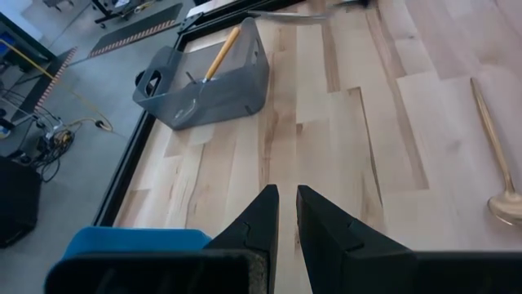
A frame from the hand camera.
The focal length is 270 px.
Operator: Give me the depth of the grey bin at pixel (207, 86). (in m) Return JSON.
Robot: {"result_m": 0.360}
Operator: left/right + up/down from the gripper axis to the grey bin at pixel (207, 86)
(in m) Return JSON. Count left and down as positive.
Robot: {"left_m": 0.087, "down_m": -0.013}
